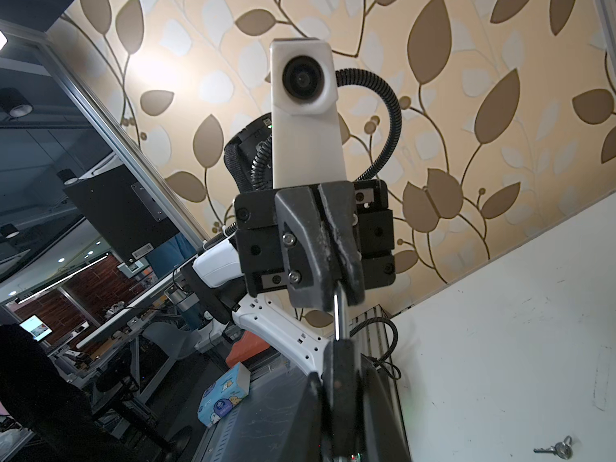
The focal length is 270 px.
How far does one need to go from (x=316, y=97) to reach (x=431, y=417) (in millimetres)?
496

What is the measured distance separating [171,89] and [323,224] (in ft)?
2.272

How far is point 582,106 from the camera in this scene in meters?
0.542

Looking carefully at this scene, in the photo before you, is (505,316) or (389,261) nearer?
(389,261)

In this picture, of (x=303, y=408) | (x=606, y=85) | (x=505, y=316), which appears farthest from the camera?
(x=606, y=85)

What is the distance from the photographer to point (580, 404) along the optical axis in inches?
12.24

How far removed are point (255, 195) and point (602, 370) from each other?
0.495 m

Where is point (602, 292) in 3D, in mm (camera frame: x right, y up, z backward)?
(484, -96, -391)

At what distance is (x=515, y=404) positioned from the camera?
361mm

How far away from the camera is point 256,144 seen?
0.239m

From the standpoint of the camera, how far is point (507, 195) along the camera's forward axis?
2.050ft

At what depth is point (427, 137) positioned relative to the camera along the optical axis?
0.614 meters

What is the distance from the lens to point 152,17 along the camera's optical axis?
630 millimetres

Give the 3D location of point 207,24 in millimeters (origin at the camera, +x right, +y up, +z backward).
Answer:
(-211, 414, -616)

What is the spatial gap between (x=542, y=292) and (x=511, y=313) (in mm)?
69

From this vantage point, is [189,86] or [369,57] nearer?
[369,57]

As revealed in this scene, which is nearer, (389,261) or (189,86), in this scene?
(389,261)

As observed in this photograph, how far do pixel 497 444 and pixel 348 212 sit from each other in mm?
420

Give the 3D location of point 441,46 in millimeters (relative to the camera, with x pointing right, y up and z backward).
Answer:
(289, 373, -555)

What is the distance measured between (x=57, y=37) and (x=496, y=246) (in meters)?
1.125

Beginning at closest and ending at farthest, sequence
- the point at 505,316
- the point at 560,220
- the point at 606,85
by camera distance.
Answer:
the point at 505,316 < the point at 606,85 < the point at 560,220

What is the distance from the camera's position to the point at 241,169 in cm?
26.6

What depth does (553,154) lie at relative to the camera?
0.581m
